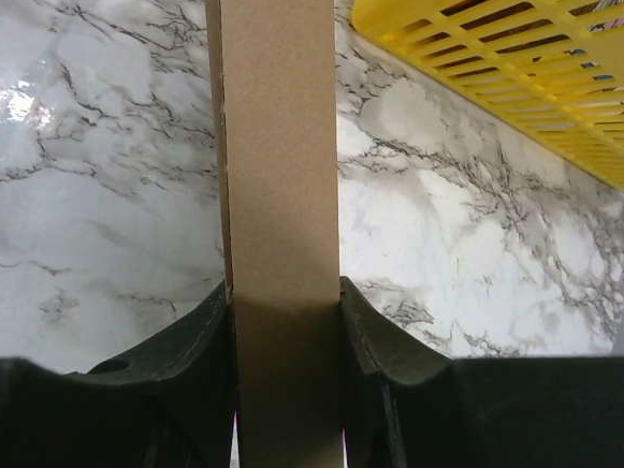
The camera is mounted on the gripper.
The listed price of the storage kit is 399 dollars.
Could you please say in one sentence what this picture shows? A long brown cardboard-like box sits between two black gripper fingers above a white, grey-veined marble-patterned surface, with part of a yellow slotted basket at the upper right.
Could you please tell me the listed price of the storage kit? 399 dollars
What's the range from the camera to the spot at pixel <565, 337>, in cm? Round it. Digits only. 43
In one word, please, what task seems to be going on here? Grasping
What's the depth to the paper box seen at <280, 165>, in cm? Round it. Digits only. 11
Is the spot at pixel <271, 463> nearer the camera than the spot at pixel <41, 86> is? yep
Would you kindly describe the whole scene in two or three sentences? The view looks down on a white surface with grey marble-like veins, and a bright reflection shows at the left. A long, plain brown box runs from the top of the picture to the bottom, with a black gripper finger on each side of its lower part. Part of a yellow slotted plastic basket can be seen in the upper right corner.
